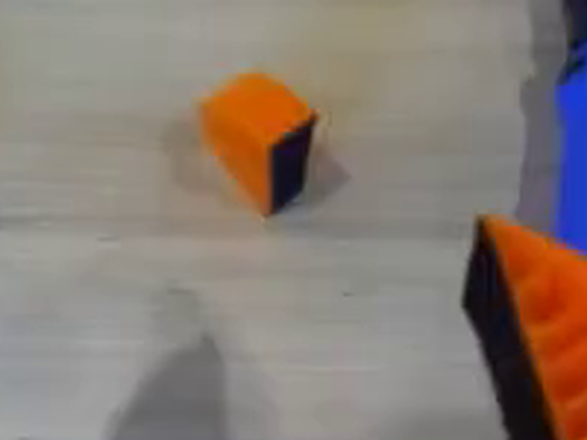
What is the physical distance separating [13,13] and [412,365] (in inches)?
8.10

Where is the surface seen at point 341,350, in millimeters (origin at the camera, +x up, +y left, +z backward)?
(-47, -17, -393)

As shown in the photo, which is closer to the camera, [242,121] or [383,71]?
[242,121]

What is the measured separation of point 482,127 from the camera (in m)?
0.41

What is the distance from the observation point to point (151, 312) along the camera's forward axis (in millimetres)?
393

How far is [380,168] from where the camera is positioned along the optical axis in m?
0.41

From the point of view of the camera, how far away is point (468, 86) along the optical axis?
41.8cm

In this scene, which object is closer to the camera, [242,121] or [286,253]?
[242,121]

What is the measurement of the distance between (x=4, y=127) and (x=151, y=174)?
0.198 feet

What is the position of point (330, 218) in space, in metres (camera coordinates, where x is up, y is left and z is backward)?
(0.001, -0.013, -0.404)

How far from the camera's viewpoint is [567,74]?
390mm

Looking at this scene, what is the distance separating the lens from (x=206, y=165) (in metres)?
0.41

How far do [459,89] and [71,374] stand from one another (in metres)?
0.18

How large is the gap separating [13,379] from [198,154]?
0.11m

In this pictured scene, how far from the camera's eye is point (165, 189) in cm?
40.4

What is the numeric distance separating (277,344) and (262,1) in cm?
13.5

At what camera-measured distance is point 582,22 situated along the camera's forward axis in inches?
15.58

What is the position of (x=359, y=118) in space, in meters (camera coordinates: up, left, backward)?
(0.039, -0.025, -0.413)

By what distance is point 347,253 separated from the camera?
1.315 ft

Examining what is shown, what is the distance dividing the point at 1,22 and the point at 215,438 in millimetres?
183
